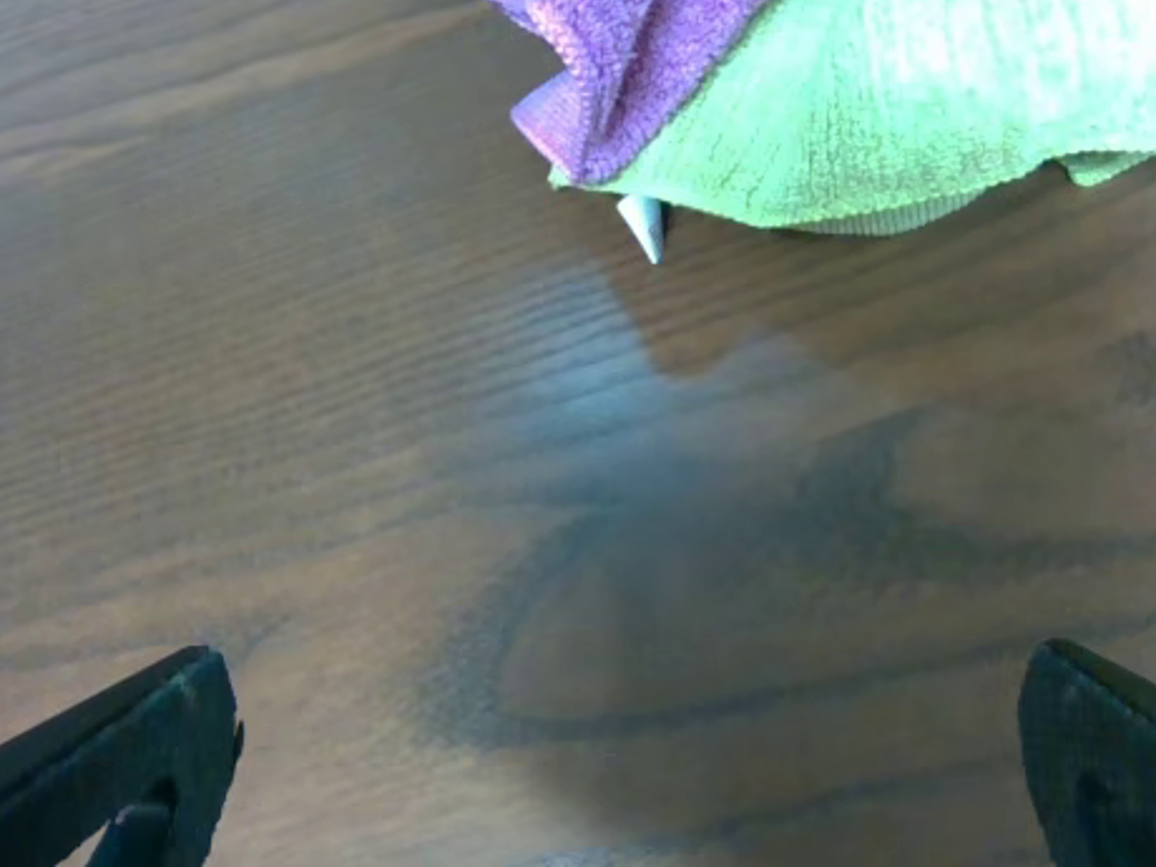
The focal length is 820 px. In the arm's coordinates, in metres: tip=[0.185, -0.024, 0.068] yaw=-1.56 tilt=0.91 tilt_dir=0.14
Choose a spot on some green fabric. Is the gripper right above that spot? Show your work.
Green fabric: pixel (921, 76)
Going straight down, the gripper lands at: (681, 763)
Offset right in the image ≈ 0.056 m
Offset up in the image ≈ 0.121 m
Image right, in the arm's axes = (cos(yaw), sin(yaw)) = (cos(-1.56), sin(-1.56)) = (0.011, -1.000)
Image up, in the arm's axes = (-sin(yaw), cos(yaw)) = (1.000, 0.011)
Move = offset right · image right + offset up · image up = 0.056 · (0.011, -1.000) + 0.121 · (1.000, 0.011) = (0.122, -0.055) m
New position = tip + move = (0.185, -0.024) + (0.122, -0.055) = (0.307, -0.079) m
Distance to move = √(0.122² + (-0.055)²) = 0.134 m
Lined up (within 0.02 m)? 0.134 ≥ 0.02, so no
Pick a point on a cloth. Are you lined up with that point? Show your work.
Cloth: pixel (604, 21)
Going straight down, the gripper lands at: (681, 763)
Offset right in the image ≈ -0.006 m
Offset up in the image ≈ 0.139 m
Image right, in the arm's axes = (cos(yaw), sin(yaw)) = (cos(-1.56), sin(-1.56)) = (0.011, -1.000)
Image up, in the arm's axes = (-sin(yaw), cos(yaw)) = (1.000, 0.011)
Move = offset right · image right + offset up · image up = -0.006 · (0.011, -1.000) + 0.139 · (1.000, 0.011) = (0.139, 0.008) m
New position = tip + move = (0.185, -0.024) + (0.139, 0.008) = (0.324, -0.016) m
Distance to move = √(0.139² + 0.008²) = 0.139 m
Lined up (within 0.02 m)? 0.139 ≥ 0.02, so no
